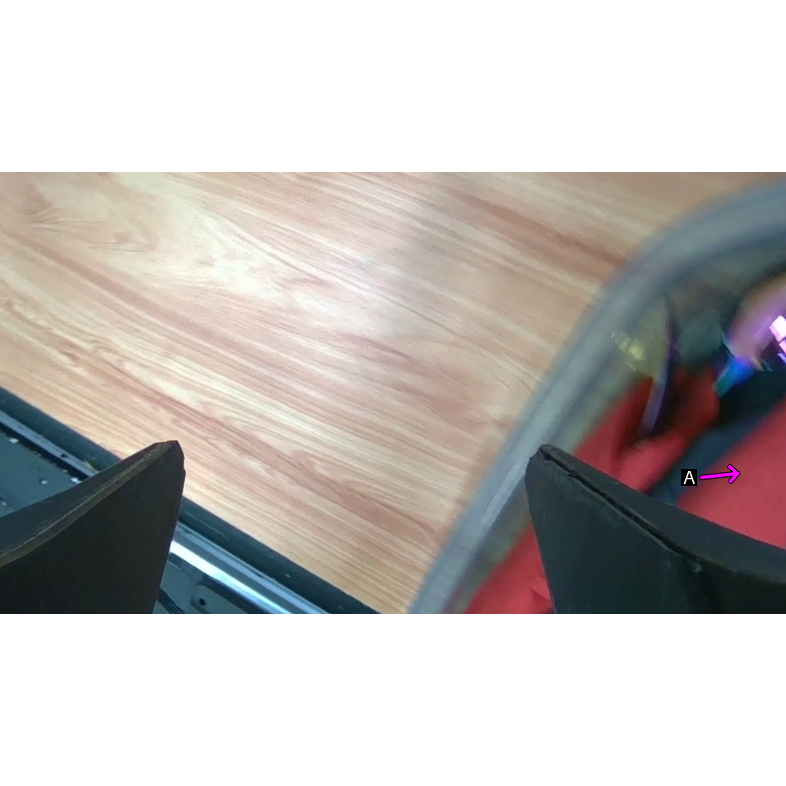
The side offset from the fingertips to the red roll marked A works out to 17.0 centimetres to the right.
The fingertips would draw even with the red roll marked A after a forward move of 5.4 centimetres.
